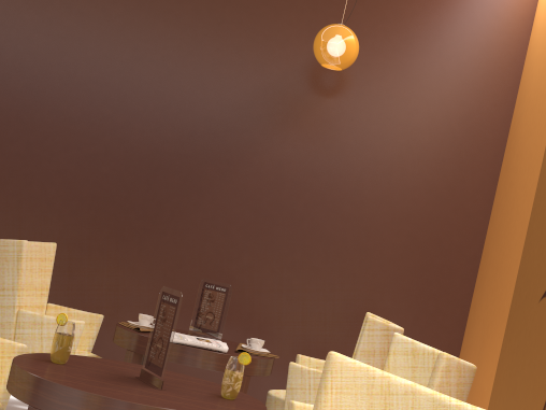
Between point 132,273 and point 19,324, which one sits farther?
point 132,273

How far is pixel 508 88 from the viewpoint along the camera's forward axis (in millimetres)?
6713

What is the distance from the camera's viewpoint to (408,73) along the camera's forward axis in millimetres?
6759

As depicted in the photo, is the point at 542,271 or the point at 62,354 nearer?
the point at 62,354

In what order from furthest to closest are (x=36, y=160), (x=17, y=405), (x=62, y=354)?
(x=36, y=160) → (x=17, y=405) → (x=62, y=354)

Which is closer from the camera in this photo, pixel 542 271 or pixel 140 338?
pixel 542 271

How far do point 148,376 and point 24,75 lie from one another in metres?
3.79

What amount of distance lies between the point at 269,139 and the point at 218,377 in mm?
1697

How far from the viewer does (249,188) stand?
22.1 ft

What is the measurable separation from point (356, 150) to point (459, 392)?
374 centimetres

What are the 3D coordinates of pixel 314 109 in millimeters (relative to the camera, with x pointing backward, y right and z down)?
(-6761, 295, -673)

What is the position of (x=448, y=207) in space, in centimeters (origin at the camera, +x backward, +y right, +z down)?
(-667, 124, 1)

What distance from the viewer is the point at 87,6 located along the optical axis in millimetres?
6703

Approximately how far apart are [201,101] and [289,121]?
62 centimetres

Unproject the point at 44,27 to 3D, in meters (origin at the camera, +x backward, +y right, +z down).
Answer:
(-6.65, -1.53, -1.19)

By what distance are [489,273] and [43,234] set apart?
3.01m

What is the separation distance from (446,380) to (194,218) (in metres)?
3.83

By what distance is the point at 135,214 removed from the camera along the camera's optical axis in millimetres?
6684

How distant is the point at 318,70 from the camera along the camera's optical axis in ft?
22.2

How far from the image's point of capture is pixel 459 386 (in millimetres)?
3129

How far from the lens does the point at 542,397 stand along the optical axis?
12.8 ft

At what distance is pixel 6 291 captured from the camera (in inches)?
194

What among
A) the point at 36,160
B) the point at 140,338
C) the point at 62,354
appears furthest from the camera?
the point at 36,160
